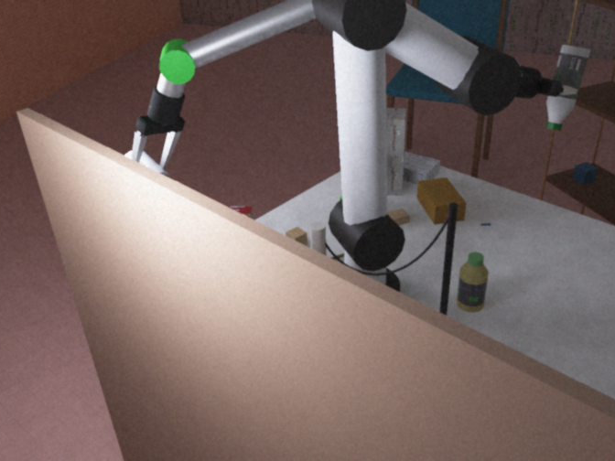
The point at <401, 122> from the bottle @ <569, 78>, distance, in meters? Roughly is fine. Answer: 0.4
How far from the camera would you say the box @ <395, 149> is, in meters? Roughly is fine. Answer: 1.6
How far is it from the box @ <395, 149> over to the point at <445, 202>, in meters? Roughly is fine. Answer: 0.2
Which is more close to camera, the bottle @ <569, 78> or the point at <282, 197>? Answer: bottle @ <569, 78>
